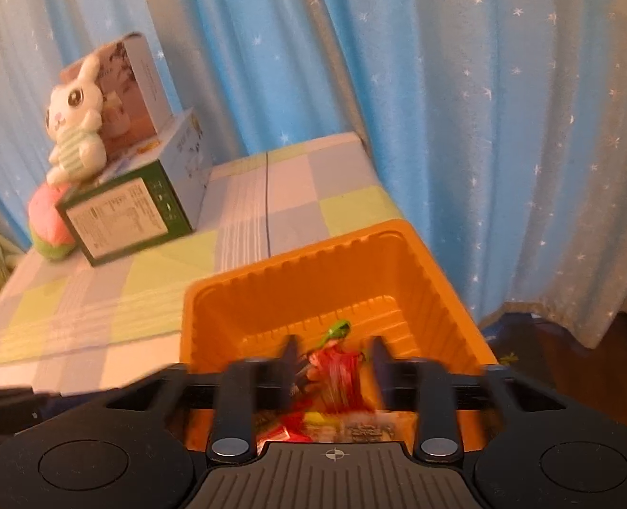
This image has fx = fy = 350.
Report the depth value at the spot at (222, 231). 50.1 centimeters.
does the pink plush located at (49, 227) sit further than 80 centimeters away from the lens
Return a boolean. False
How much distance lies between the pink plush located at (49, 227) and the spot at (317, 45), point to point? 57.9 centimeters.
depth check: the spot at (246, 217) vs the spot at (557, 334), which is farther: The spot at (557, 334).
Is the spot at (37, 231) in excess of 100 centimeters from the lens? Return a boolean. False
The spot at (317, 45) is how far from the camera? 57.2 centimeters.
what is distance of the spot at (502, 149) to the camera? 66.9 centimeters.
